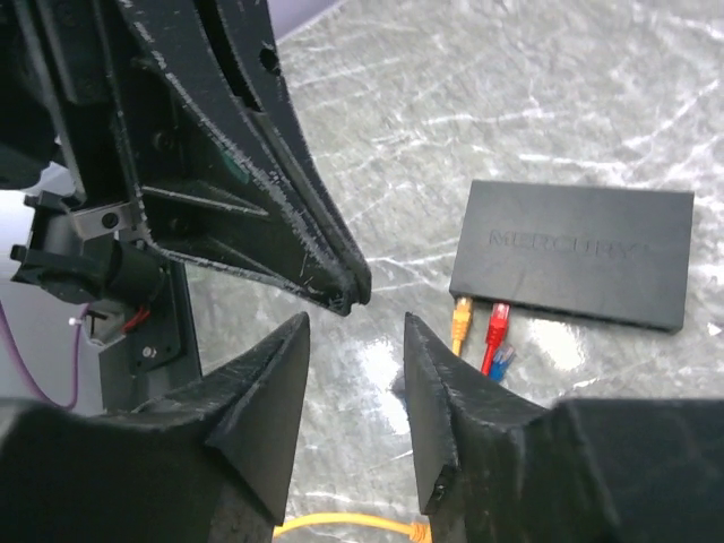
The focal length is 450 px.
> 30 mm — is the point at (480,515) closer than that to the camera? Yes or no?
No
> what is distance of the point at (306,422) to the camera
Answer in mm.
389 mm
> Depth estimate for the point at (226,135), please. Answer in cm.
12.4 cm
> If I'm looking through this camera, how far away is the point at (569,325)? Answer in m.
0.336 m
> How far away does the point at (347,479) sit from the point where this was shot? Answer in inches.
14.2 in
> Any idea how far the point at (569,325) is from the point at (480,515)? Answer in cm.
31.2 cm
